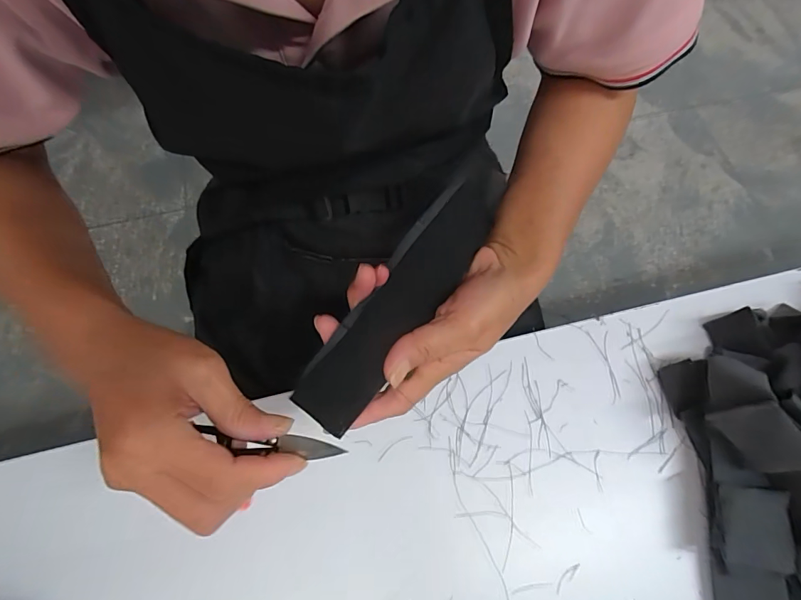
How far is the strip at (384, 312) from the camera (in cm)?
27.0
